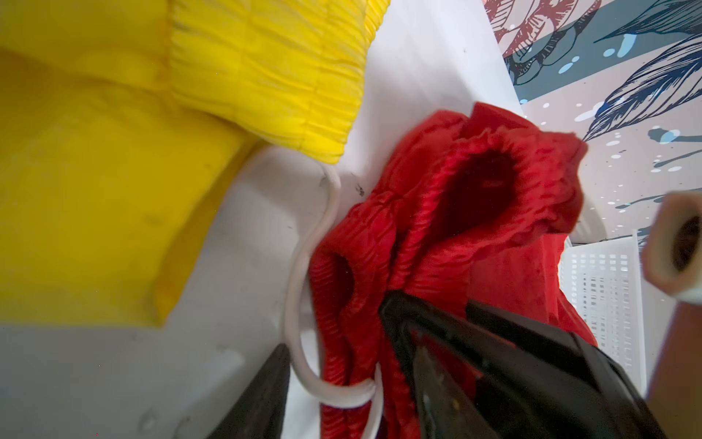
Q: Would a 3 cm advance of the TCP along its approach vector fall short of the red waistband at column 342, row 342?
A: Nope
